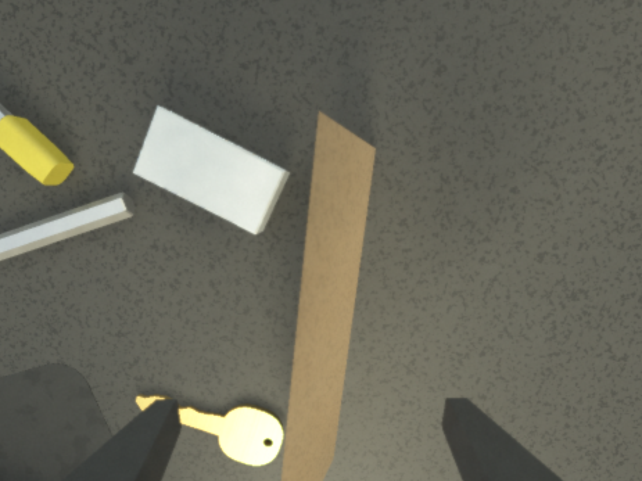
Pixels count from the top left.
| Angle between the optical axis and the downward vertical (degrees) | 8 degrees |
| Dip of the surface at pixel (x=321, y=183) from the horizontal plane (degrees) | 74 degrees |
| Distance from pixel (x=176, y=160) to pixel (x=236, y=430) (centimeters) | 9.9 centimetres |
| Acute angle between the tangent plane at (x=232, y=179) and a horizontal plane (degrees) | 0 degrees |
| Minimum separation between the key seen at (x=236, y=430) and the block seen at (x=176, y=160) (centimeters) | 6.6 centimetres |
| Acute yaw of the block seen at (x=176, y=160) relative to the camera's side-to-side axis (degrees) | 27 degrees |
